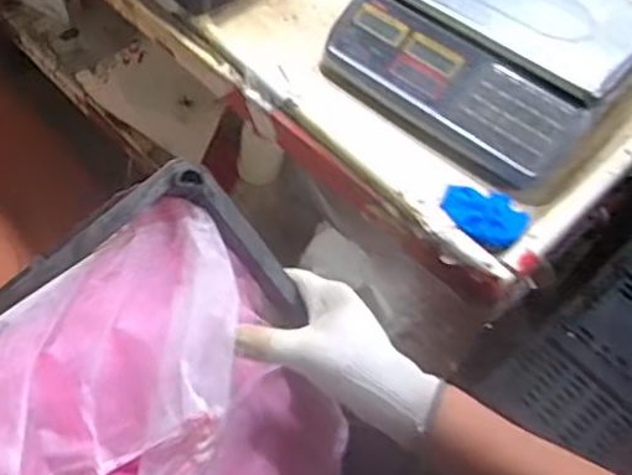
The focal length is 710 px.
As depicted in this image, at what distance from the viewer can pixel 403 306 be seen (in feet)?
3.969

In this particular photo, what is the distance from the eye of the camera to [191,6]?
3.317 feet

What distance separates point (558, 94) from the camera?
889 mm

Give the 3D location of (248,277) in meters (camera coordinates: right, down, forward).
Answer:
(-0.053, 0.029, 0.550)

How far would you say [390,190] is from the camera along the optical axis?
863 millimetres

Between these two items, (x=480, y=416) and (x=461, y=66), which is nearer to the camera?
(x=480, y=416)

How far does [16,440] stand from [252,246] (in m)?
0.204

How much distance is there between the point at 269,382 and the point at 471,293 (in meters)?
0.371

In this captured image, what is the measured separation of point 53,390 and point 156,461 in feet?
0.258

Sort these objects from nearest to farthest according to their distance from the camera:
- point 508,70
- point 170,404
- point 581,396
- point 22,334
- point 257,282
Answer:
point 22,334
point 170,404
point 257,282
point 508,70
point 581,396

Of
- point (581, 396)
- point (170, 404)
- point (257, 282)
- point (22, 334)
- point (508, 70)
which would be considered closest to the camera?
point (22, 334)

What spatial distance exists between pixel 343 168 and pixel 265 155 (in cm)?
44.0

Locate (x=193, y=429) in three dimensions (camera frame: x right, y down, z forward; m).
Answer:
(-0.080, 0.121, 0.475)

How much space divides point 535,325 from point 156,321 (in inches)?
30.57

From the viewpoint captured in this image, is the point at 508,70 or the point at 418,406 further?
the point at 508,70

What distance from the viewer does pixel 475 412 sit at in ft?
1.676

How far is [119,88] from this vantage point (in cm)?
134.3

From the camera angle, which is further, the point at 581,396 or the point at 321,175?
the point at 581,396

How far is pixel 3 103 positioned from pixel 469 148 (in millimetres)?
1462

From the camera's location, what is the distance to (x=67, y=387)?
44.8 cm

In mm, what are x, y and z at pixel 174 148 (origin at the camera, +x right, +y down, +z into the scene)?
(-273, -171, 1349)

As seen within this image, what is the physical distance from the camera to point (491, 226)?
33.76 inches

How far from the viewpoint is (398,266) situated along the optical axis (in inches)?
46.49
